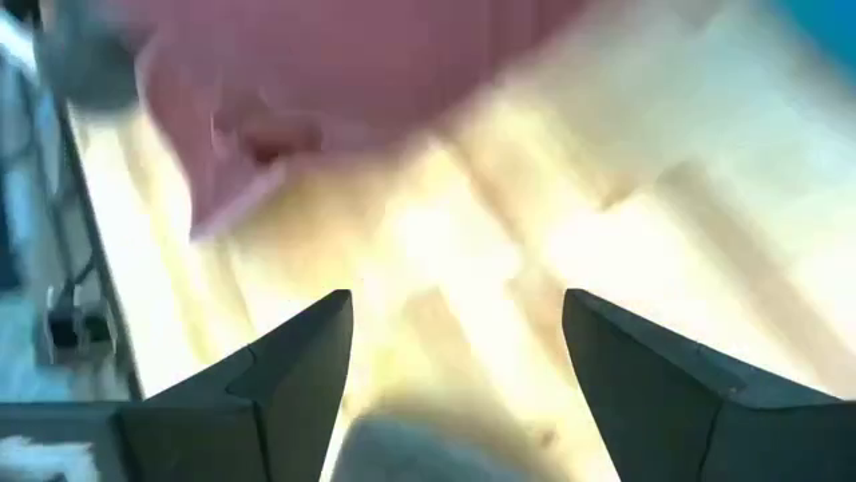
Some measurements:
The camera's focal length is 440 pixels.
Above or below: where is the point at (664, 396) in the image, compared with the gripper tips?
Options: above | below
below
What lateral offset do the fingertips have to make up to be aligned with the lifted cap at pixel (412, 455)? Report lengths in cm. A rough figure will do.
left 2 cm
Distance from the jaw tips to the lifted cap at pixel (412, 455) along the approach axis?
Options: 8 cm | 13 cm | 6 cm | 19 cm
8 cm
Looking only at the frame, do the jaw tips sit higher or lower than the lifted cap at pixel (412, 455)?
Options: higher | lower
higher
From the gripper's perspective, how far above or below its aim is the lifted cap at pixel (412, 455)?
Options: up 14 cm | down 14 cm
down 14 cm
